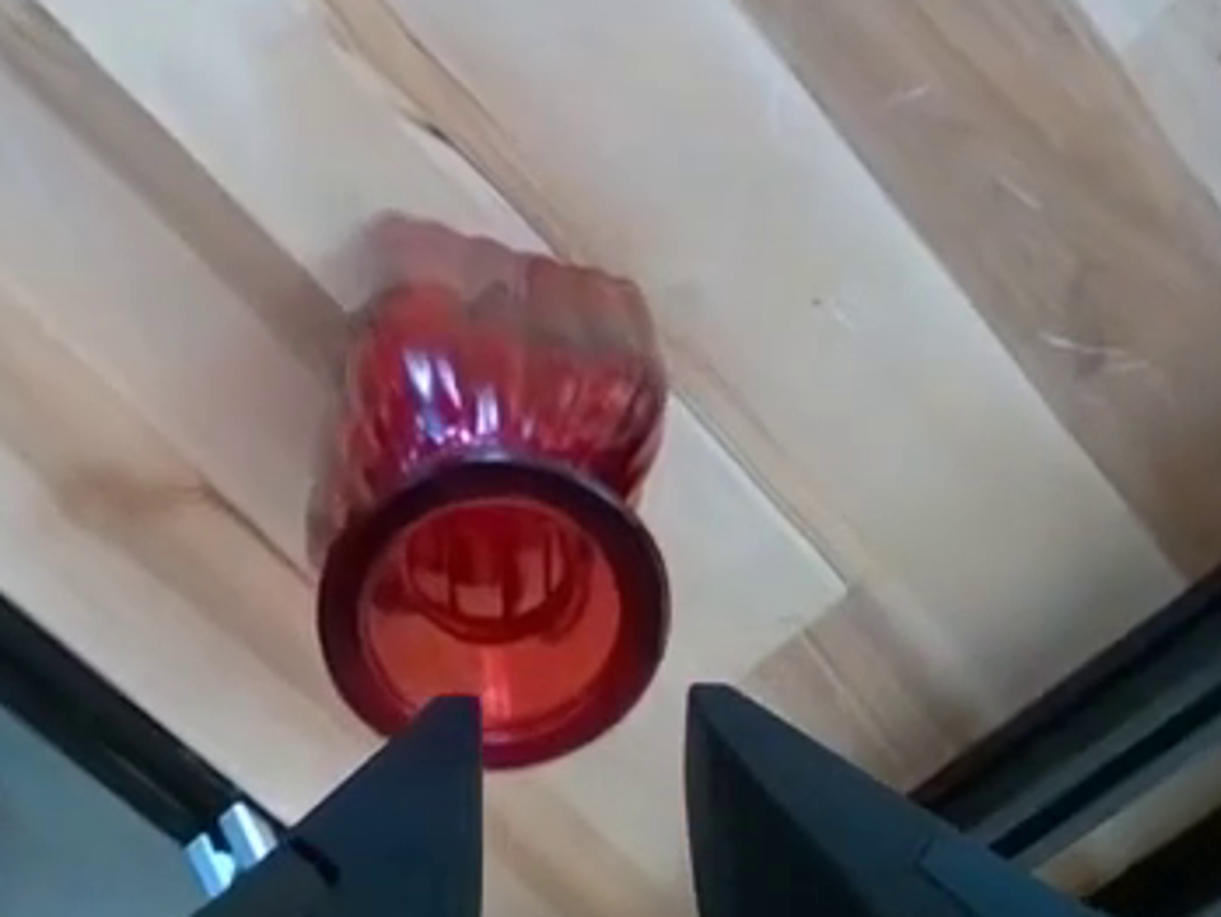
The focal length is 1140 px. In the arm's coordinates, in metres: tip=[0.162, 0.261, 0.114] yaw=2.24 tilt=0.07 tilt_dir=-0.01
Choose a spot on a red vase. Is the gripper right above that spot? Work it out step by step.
Red vase: at (491, 596)
Spot straight below the gripper: (580, 652)
Error right in the picture: about -0.010 m
Error up in the picture: about 0.004 m
Picture right, in the arm's axes = (cos(yaw), sin(yaw)) = (cos(2.24), sin(2.24)) = (-0.620, 0.784)
Picture up, in the arm's axes = (-sin(yaw), cos(yaw)) = (-0.784, -0.620)
Move = error right * picture right + error up * picture up = -0.010 * (-0.620, 0.784) + 0.004 * (-0.784, -0.620) = (0.003, -0.010) m
Target = tip + move = (0.162, 0.261) + (0.003, -0.010) = (0.165, 0.251) m
Length of the move = sqrt(0.003^2 + (-0.010)^2) = 0.010 m
Lined up (within 0.02 m)? 0.010 < 0.02, so yes
